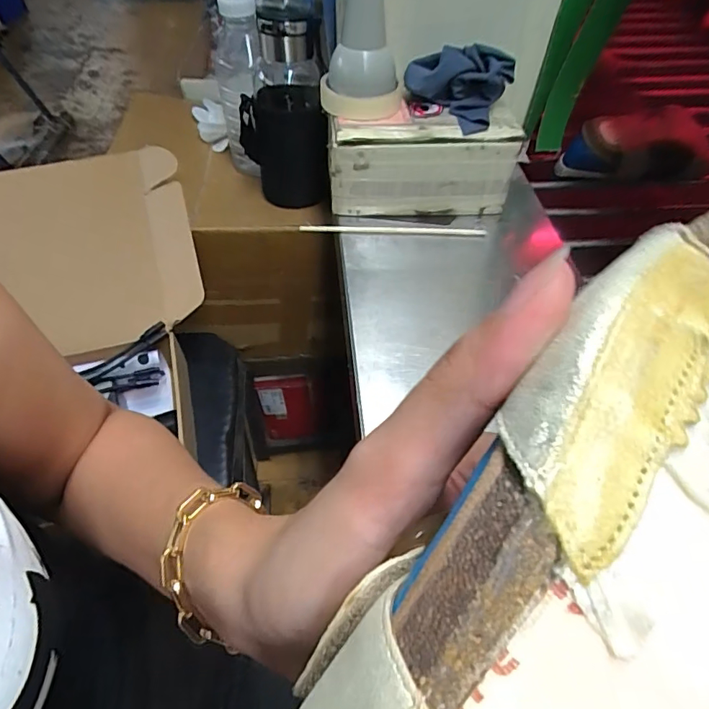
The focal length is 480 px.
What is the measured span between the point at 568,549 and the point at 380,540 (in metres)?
0.046

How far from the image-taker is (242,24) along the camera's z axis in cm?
59.2

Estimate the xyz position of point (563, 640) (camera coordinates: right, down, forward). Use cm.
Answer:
(3.3, 4.5, 7.6)

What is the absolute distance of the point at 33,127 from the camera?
2180mm

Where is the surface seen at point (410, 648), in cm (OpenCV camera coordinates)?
(1.0, 5.2, 8.6)

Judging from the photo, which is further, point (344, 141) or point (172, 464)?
point (344, 141)

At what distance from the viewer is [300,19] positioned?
542mm

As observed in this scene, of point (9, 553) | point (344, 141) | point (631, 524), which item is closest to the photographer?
point (631, 524)

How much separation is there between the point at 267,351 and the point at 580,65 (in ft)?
2.041

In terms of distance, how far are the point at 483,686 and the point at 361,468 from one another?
0.048 meters

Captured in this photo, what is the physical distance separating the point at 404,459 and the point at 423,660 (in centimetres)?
3.8

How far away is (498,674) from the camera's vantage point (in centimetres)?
7.8

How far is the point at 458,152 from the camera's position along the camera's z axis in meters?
0.483

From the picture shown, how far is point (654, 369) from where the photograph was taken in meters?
0.080

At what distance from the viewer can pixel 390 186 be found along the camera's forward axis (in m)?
0.506

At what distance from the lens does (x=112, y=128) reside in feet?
7.950

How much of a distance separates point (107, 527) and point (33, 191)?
567mm

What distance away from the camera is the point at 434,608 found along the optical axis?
0.085 m

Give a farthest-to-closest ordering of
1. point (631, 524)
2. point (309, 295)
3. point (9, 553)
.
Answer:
1. point (309, 295)
2. point (9, 553)
3. point (631, 524)

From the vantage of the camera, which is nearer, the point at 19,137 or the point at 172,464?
the point at 172,464

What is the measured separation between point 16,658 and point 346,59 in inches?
20.58

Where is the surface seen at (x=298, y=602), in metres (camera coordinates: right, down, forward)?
(-0.013, 0.058, 0.113)

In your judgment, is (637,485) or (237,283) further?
(237,283)
